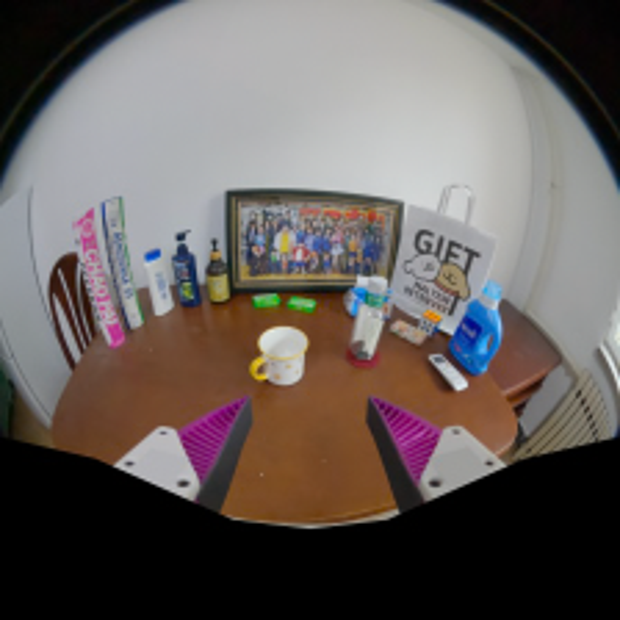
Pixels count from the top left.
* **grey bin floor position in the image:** Not in frame.
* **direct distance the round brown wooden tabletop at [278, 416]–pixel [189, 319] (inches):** 16.1
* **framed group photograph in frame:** YES.
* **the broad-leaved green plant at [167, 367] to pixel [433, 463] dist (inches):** No broad-leaved green plant in view.
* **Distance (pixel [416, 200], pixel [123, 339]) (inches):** 43.2
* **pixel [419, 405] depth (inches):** 17.9
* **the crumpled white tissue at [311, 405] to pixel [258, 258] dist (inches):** No crumpled white tissue in this image.
